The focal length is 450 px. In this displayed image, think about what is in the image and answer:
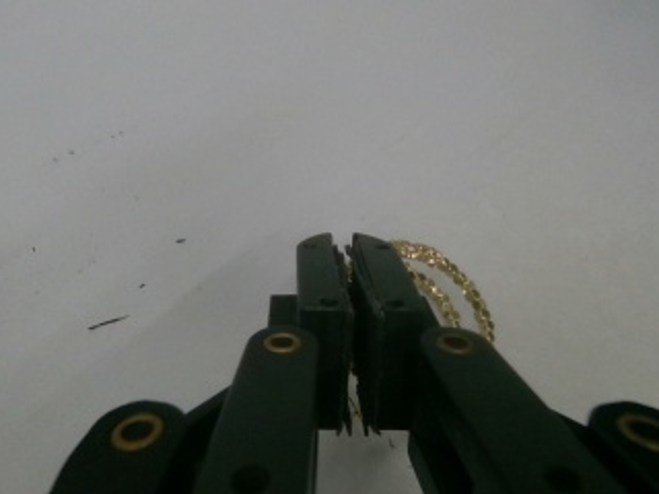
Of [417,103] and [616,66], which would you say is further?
[616,66]

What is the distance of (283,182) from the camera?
0.151 m

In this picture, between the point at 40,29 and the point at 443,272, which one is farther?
the point at 40,29

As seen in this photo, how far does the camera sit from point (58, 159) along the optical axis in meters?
0.147

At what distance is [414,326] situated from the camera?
80 mm

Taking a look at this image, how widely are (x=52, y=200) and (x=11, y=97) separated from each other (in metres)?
0.057

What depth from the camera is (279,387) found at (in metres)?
0.063

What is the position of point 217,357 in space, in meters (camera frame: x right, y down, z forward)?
(-0.030, 0.030, 0.118)

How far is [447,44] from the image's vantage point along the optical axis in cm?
19.8

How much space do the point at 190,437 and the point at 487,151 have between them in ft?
0.474

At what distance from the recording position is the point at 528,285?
0.456 feet

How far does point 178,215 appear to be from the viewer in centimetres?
14.0

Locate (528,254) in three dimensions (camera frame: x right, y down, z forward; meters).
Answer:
(0.062, 0.002, 0.145)

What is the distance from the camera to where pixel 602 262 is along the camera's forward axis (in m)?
0.146

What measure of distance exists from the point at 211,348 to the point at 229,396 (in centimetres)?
6.2

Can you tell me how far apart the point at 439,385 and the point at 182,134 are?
0.427 feet

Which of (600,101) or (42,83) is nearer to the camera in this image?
(42,83)

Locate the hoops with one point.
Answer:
(445, 280)
